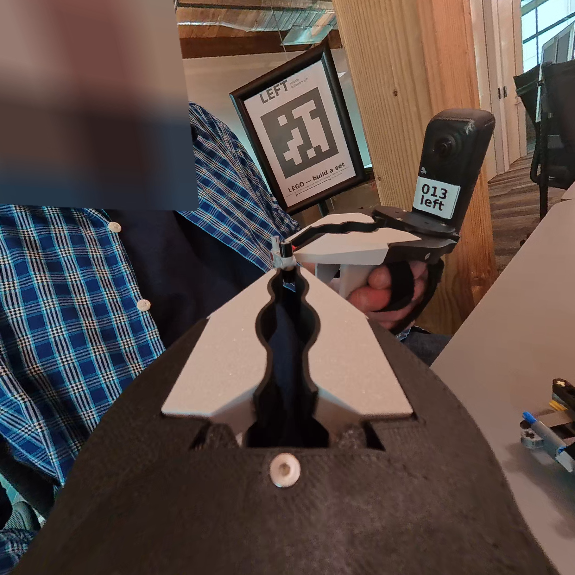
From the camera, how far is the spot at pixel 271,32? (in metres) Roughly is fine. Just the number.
3.06
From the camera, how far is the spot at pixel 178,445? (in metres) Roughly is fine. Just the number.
0.06
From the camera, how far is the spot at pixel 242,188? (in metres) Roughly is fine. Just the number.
0.32
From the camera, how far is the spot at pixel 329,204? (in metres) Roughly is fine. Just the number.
2.93
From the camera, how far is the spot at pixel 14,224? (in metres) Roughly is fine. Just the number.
0.20
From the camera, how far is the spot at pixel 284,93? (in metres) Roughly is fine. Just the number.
0.61
